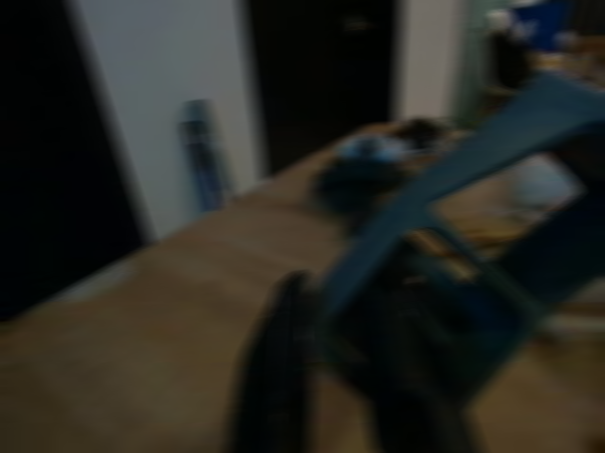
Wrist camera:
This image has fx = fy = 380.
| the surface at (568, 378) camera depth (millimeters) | 201 |
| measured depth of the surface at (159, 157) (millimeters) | 745 |
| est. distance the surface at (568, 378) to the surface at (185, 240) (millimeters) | 300 |
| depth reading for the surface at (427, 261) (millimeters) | 110 |
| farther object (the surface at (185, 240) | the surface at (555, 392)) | surface at (185, 240) |
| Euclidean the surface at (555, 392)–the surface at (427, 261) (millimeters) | 146 |
